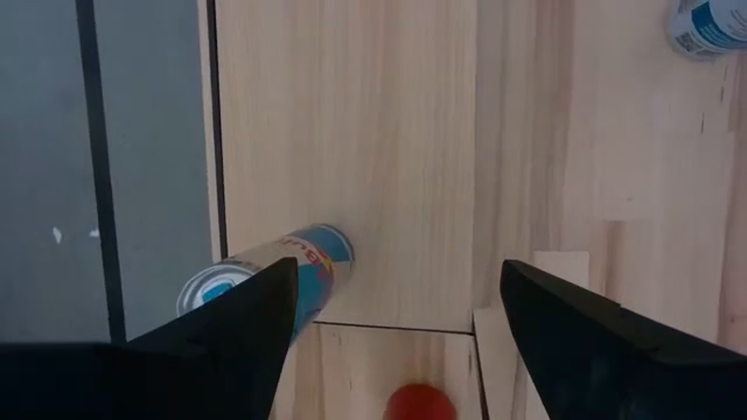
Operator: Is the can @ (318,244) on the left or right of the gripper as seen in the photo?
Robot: The can @ (318,244)? left.
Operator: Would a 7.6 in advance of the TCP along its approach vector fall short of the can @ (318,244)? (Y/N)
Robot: N
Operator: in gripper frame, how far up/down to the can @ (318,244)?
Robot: It's 1.6 in down in the gripper's frame.
